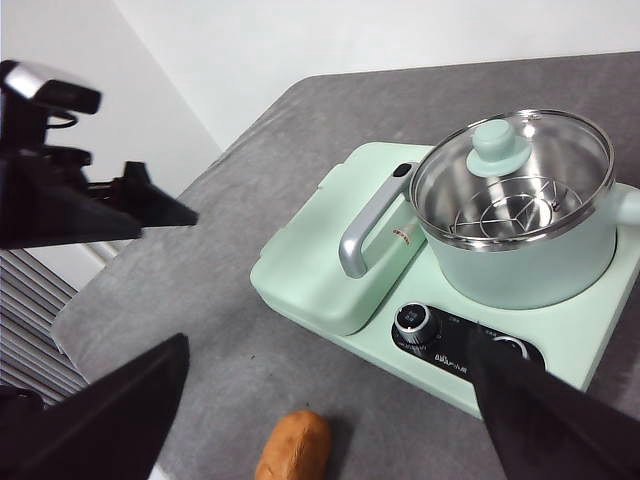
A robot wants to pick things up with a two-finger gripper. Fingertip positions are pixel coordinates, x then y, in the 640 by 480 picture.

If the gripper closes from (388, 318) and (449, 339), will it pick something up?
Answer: Yes

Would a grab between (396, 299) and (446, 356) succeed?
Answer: Yes

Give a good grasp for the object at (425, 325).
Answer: [[403, 295], [437, 362]]

